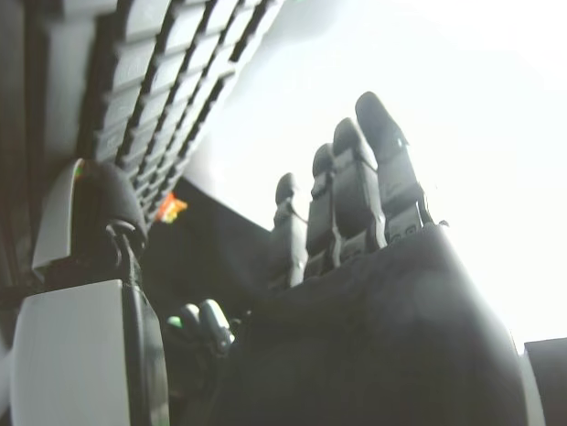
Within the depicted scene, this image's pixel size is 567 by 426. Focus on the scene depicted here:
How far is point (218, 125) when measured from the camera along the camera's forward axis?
537 mm

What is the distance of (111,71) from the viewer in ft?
0.327

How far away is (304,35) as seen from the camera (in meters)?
0.445

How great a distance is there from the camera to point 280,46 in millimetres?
456

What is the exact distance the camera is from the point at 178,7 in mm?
102

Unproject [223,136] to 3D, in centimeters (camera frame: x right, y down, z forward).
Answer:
(-10.5, -13.5, 54.6)

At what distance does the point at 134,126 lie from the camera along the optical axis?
0.467 feet

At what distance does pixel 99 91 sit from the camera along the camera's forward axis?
0.344 feet

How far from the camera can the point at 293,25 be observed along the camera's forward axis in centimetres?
44.0

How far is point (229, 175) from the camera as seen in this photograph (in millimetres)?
584
